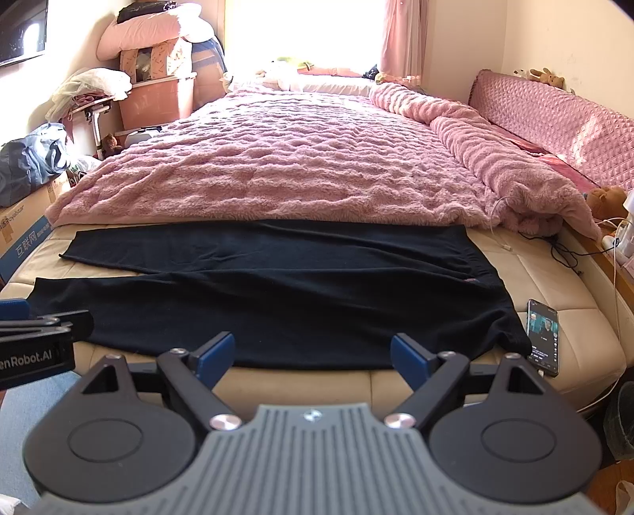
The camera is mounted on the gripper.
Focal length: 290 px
**From where this photo was taken, how far away is pixel (248, 219)?
A: 611 mm
B: 58 mm
C: 278 mm
D: 127 mm**
A

**I want to know how far the phone at (543, 337) is from the camera.
A: 108 mm
B: 205 mm
C: 388 mm
D: 57 mm**
C

**Is pixel (197, 155) more distant from the camera than 300 mm?
A: No
B: Yes**
B

**What depth does the camera see pixel (484, 335) at?
A: 115 mm
B: 405 mm
C: 216 mm**
B

**Identify whichever of pixel (382, 336) and pixel (445, 150) lies farther from the camera.
A: pixel (445, 150)
B: pixel (382, 336)**
A

**What's the z-distance of pixel (349, 327) from the camera?
A: 887 mm
B: 1912 mm
C: 412 mm**
C

